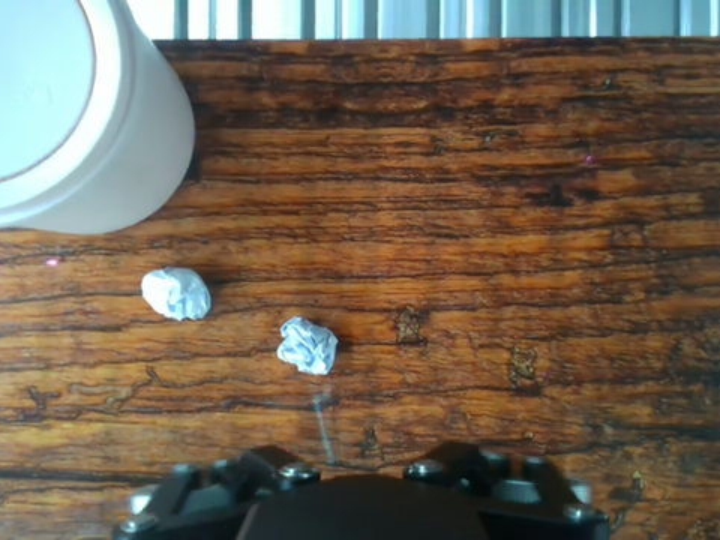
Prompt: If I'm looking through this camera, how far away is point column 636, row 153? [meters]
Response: 0.43m.

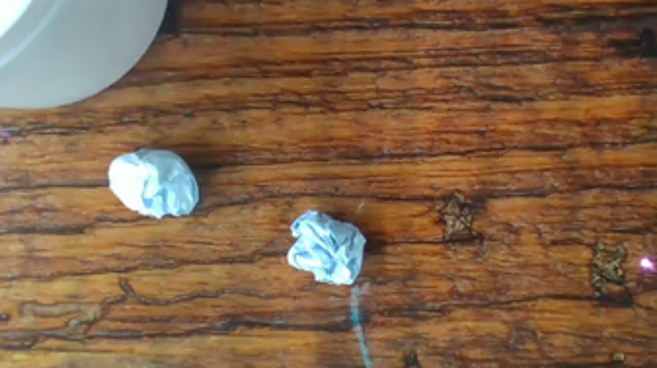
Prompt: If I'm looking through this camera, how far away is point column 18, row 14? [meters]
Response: 0.29m.

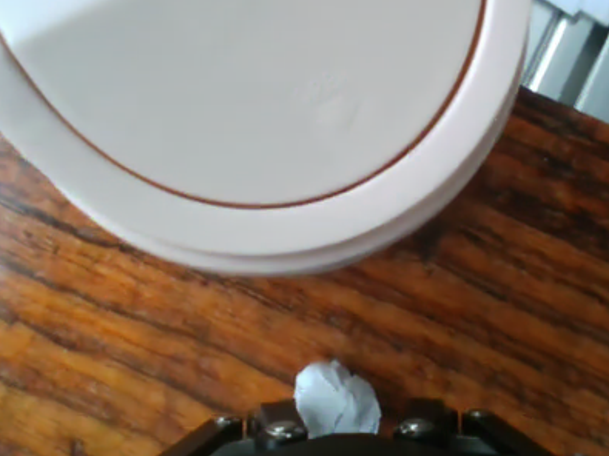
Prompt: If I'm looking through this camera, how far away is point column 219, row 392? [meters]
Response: 0.29m.

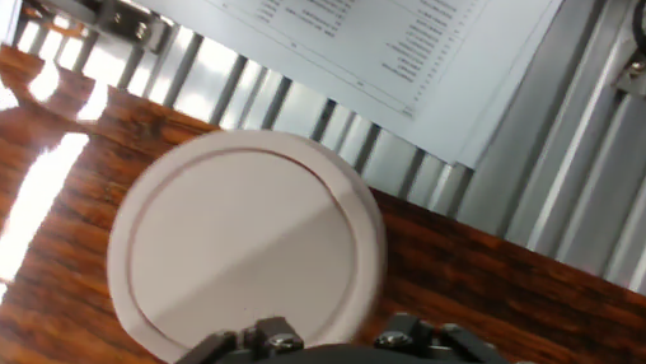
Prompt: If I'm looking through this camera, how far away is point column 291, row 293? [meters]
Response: 0.28m.

